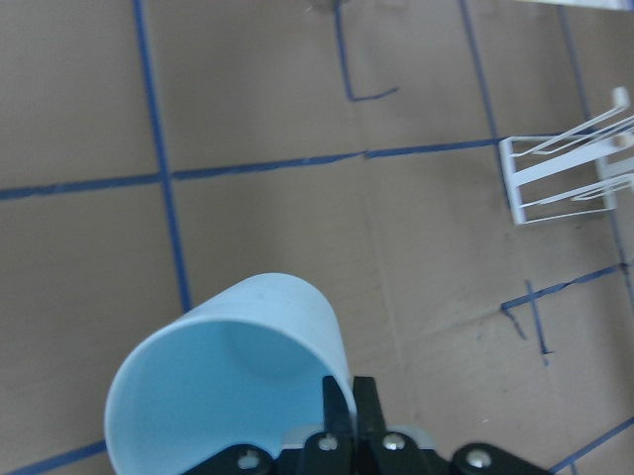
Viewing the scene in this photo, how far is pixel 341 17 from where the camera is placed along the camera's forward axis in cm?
56.9

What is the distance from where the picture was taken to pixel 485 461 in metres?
0.103

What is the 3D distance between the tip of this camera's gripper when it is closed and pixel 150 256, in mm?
344

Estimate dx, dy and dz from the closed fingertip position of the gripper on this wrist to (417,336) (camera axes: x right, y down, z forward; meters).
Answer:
(0.107, 0.061, 0.399)

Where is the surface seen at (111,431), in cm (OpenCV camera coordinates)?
(-6.9, 6.3, 15.1)

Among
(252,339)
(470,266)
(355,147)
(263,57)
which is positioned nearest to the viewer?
(252,339)

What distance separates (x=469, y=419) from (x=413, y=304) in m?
0.163

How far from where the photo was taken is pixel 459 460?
0.348 ft

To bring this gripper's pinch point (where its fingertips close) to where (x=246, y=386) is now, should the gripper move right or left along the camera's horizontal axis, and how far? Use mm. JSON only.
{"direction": "left", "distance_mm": 45}

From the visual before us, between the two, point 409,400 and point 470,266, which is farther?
point 470,266

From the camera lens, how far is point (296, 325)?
152 millimetres

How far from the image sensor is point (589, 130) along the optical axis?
0.727 meters

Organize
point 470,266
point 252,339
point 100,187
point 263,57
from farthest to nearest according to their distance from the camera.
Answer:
point 470,266, point 263,57, point 100,187, point 252,339

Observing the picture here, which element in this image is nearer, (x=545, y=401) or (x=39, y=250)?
(x=39, y=250)

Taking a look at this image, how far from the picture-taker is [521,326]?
0.626 metres

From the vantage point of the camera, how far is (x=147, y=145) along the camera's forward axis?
46.3 centimetres

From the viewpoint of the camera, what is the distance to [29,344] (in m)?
0.403

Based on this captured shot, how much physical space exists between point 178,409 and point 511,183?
23.19 inches

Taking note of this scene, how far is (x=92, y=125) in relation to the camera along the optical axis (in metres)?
0.445

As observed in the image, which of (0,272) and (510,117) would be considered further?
(510,117)

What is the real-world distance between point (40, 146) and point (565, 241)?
26.64 inches

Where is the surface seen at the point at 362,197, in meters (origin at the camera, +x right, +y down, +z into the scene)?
(0.051, -0.051, 0.552)

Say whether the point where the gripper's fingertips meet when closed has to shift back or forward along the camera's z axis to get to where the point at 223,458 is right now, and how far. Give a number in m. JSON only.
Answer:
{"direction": "back", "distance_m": 0.055}

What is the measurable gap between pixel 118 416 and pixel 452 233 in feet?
1.670

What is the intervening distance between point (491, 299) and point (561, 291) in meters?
0.131

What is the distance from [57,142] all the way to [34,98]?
0.046 m

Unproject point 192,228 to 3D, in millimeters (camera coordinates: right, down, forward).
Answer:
(-130, -12, 470)
